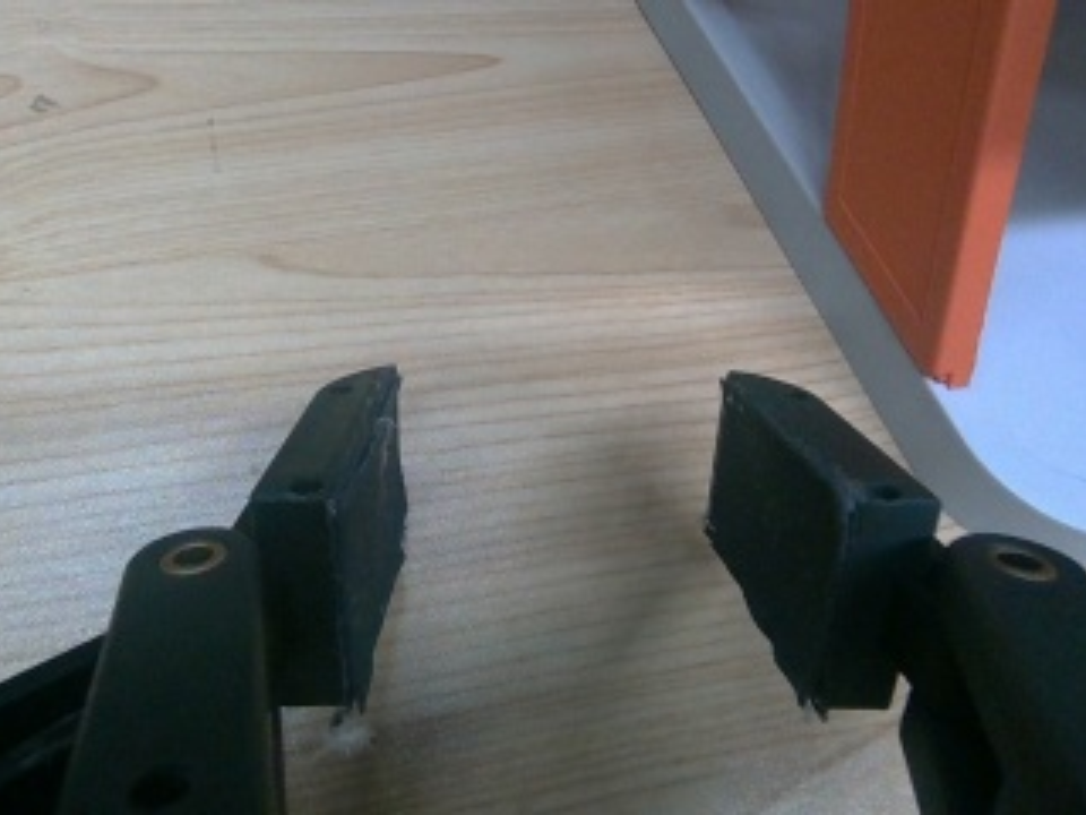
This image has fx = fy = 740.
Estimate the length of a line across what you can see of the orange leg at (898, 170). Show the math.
Actual size ≈ 3.1 cm
Edge pixels: (832, 155), (1014, 197)
Size in the image = √((1014 - 832)² + (197 - 155)²) = 187 px
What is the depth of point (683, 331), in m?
0.133
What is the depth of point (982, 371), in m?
0.121
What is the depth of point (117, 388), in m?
0.114
